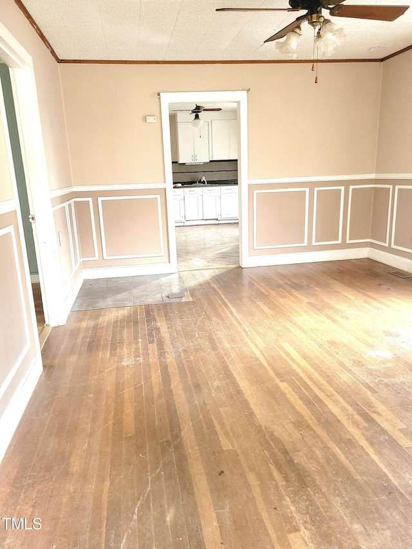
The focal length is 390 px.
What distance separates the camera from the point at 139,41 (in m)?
4.01

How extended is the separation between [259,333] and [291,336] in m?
0.27

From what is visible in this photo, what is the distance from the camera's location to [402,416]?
2166 mm

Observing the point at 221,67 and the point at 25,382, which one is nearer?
the point at 25,382

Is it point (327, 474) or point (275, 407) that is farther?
point (275, 407)

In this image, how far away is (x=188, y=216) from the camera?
9609 mm

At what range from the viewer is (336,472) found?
179 centimetres

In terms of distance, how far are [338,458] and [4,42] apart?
10.1 feet

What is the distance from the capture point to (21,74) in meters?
3.11

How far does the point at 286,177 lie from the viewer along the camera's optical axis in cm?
531

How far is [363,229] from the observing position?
18.7 feet

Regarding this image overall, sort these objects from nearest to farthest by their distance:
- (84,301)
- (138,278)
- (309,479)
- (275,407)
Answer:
1. (309,479)
2. (275,407)
3. (84,301)
4. (138,278)

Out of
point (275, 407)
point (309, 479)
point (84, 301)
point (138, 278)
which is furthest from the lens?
point (138, 278)

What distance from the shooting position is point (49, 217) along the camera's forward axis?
137 inches

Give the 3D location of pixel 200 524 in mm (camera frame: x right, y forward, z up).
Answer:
(-22, 1552, -993)

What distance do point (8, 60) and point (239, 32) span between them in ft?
7.22

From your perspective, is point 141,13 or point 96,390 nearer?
point 96,390

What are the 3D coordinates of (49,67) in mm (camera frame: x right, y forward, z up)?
(-1626, 4078, 2153)

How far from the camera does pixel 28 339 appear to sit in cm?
260

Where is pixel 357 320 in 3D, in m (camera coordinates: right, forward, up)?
(1.37, 3.53, -0.41)

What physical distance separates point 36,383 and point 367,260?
185 inches

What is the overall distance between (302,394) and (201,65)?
4.16 m

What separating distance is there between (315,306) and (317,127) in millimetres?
2676
